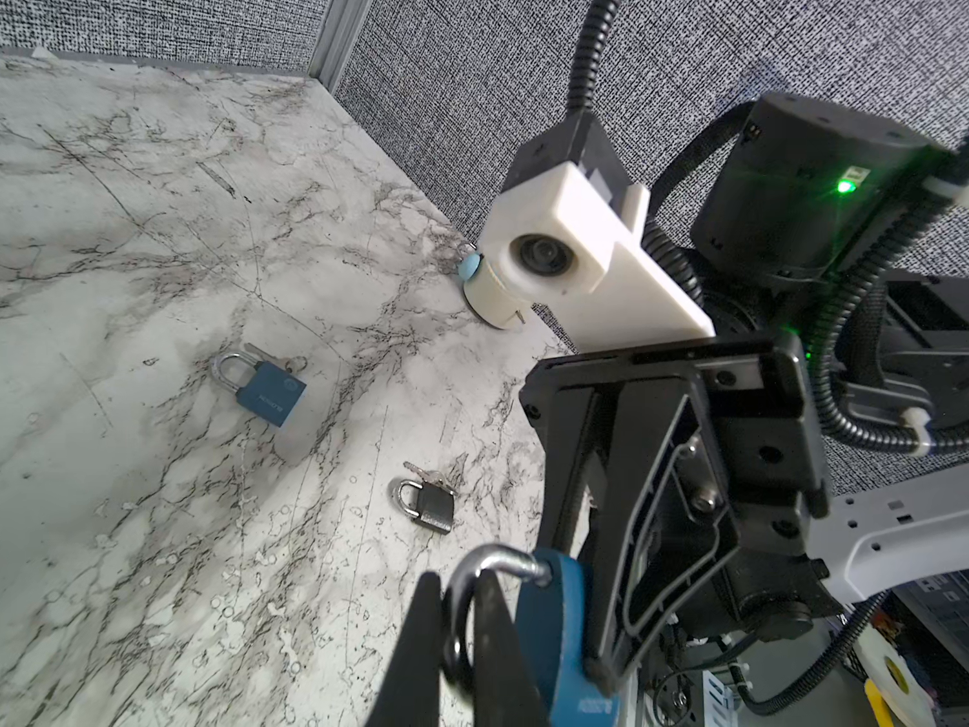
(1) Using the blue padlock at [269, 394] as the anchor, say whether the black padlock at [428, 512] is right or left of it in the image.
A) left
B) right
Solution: B
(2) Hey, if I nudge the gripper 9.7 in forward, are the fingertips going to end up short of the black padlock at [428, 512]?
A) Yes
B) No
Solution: B
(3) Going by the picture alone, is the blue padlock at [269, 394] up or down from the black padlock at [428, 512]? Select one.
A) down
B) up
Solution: B
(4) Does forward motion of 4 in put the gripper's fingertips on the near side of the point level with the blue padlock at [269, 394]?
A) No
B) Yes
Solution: B
